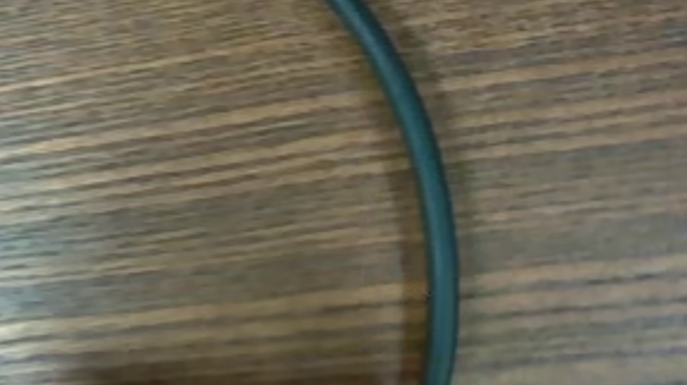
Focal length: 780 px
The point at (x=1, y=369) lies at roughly 106 millimeters from the camera.
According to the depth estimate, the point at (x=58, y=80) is 107 millimeters from the camera.
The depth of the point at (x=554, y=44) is 113 millimeters.
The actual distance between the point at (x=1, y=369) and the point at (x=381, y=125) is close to 65 millimeters.
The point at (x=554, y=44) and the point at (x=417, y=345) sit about 45 millimeters from each other.
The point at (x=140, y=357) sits 107 millimeters from the camera.
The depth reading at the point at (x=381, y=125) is 110 millimeters.
